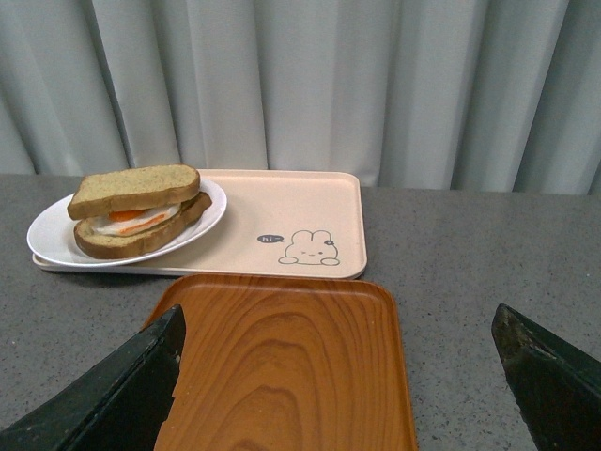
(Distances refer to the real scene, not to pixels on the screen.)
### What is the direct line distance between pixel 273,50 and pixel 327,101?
approx. 10.2 centimeters

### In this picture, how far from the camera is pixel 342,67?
approx. 51.8 centimeters

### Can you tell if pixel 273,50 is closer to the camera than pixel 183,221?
no

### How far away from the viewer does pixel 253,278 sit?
approx. 39.4 centimeters

